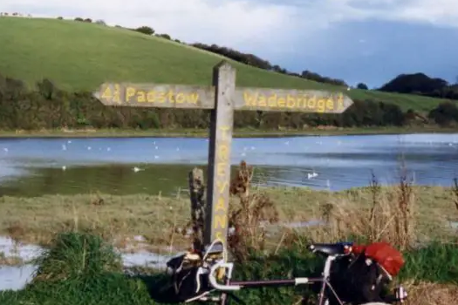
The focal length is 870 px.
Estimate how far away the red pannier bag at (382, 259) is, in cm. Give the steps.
Edge pixels: (353, 245), (398, 273)
True span ≈ 38.1 cm
Apparent span = √((398 - 353)² + (273 - 245)²) = 53 px
Distance from the camera = focal length × true span / apparent span = 870 × 38.1 / 53 = 625.4 cm
